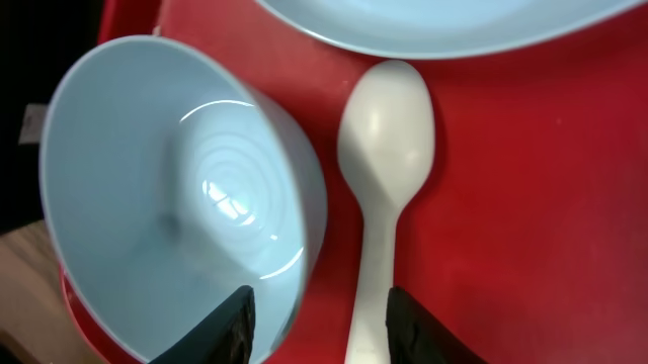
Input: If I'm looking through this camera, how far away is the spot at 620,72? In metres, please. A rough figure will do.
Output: Roughly 0.10 m.
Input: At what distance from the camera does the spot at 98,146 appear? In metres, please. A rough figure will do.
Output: That's 0.13 m.
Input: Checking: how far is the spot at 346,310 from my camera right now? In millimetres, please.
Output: Somewhere near 146 mm.
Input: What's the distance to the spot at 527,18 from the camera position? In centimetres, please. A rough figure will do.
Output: Its depth is about 10 cm.
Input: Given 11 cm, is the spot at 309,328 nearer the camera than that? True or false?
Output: false
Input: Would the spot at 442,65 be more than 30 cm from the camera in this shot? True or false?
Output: false
